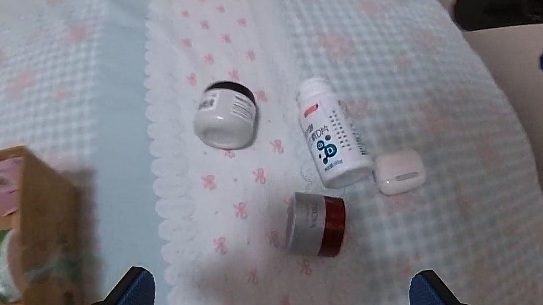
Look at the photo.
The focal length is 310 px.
Where in the image can you see a cardboard box? (Use null if it's out of view.)
[37, 199]
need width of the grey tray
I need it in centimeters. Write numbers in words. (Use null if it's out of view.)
null
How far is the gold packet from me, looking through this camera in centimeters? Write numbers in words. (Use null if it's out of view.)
null
I'm about to grab the red-lidded jar. How wide is it in centimeters? Write numbers in words. (Use null if it's out of view.)
five centimetres
